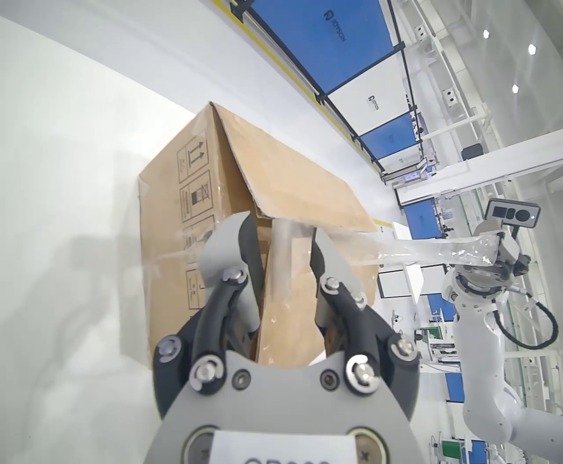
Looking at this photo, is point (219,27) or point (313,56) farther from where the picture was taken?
point (313,56)
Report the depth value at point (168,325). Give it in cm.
approximately 20 cm
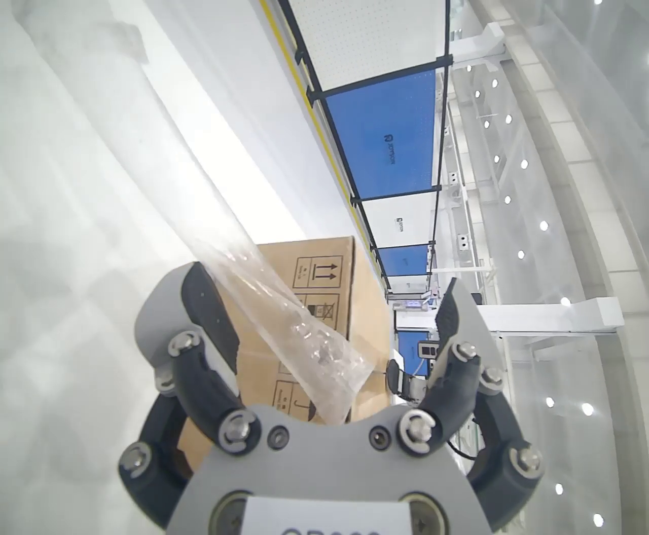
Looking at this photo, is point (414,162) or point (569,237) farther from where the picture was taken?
point (569,237)
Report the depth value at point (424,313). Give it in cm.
approximately 598 cm
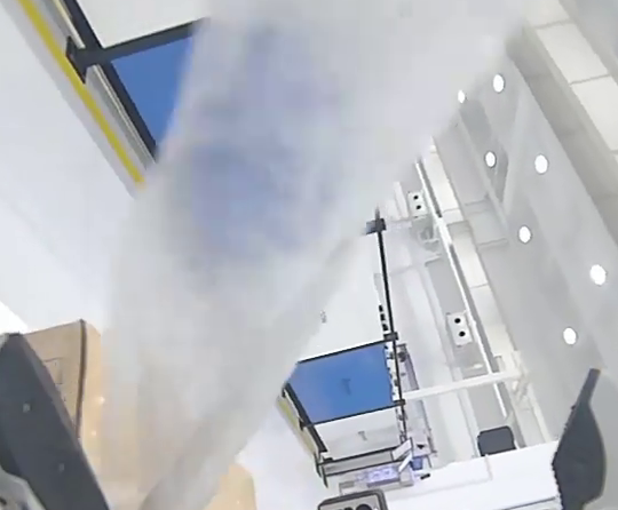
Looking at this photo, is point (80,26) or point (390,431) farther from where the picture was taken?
point (390,431)
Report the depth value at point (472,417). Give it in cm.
approximately 644 cm
